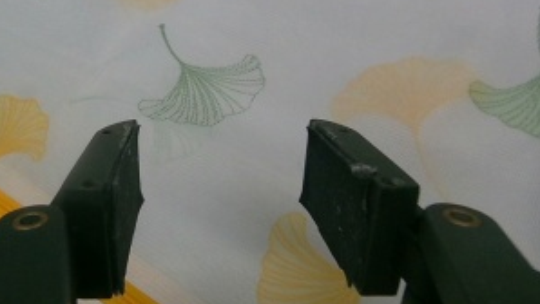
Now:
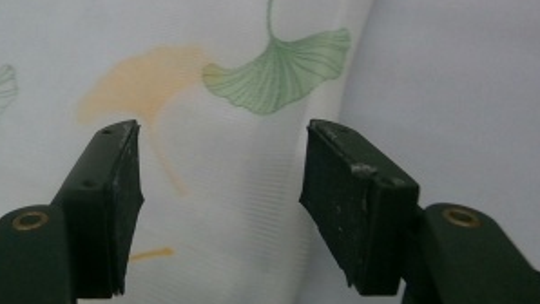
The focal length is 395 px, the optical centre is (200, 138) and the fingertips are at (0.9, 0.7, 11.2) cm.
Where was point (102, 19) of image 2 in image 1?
[348, 22]
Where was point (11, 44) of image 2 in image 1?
[254, 36]
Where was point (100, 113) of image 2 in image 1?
[357, 114]
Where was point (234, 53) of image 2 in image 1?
[503, 73]
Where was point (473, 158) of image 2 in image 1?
out of view
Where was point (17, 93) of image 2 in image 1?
[264, 83]
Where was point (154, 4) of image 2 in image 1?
[405, 14]
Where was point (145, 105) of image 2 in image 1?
[407, 114]
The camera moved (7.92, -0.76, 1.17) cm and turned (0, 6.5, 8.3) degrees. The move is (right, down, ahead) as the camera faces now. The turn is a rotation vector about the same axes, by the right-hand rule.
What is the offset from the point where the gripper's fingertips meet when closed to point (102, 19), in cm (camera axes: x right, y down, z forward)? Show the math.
In image 1: (348, 22)
Lens distortion: small
With the camera's turn undone = (348, 22) rotated by (0, -6.5, -8.3) degrees = (282, 9)
Disparity in x = 282 - 102 = 180 px
Pixels from centre = 282 - 200 = 82 px
Depth = (focal length * move right - pixels from centre * move ahead) / disparity = (395 * 7.92 - 82 * 1.17) / 180 = (3128.4 - 95.94) / 180 = 3032.46 / 180 = 16.8 cm
Right of the camera = (x - centre x) * depth / focal length = (102 - 200) * 16.8 / 395 = -4.2 cm
Down from the camera = (y - centre y) * depth / focal length = (19 - 138) * 16.8 / 395 = -5.1 cm
Offset = (right, down, depth) - fingertips = (-4.2, -5.1, 16.8) - (0.9, 0.7, 11.2) = (-5.1, -5.8, 5.6) cm
Would closing now pinch that exact spot? no
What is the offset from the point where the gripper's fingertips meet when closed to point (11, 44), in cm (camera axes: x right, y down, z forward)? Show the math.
In image 1: (254, 36)
Lens distortion: small
With the camera's turn undone = (254, 36) rotated by (0, -6.5, -8.3) degrees = (194, 33)
Disparity in x = 194 - 11 = 183 px
Pixels from centre = 194 - 200 = -6 px
Depth = (focal length * move right - pixels from centre * move ahead) / disparity = (395 * 7.92 - (-6) * 1.17) / 183 = (3128.4 - (-7.02)) / 183 = 3135.42 / 183 = 17.1 cm
Right of the camera = (x - centre x) * depth / focal length = (11 - 200) * 17.1 / 395 = -8.2 cm
Down from the camera = (y - centre y) * depth / focal length = (44 - 138) * 17.1 / 395 = -4.1 cm
Offset = (right, down, depth) - fingertips = (-8.2, -4.1, 17.1) - (0.9, 0.7, 11.2) = (-9.1, -4.8, 5.9) cm
Would closing now pinch that exact spot? no
